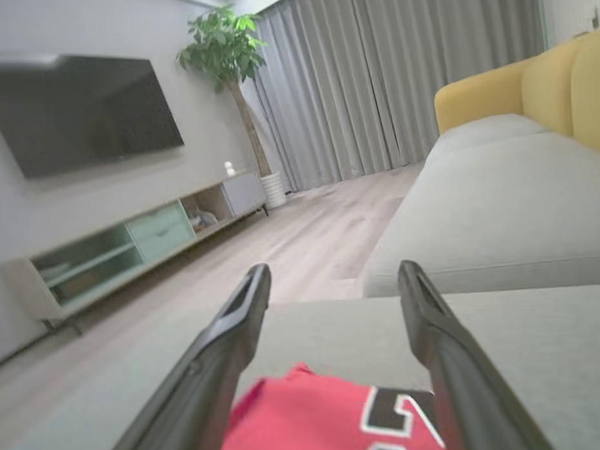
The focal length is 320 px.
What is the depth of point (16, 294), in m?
1.653
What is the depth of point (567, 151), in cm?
86.6
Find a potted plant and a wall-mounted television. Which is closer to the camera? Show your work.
Potted plant: pixel (222, 56), depth ≈ 299.0 cm
Wall-mounted television: pixel (80, 108), depth ≈ 200.1 cm
Comparison: 200.1 < 299.0
Answer: wall-mounted television
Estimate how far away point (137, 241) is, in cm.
201.1
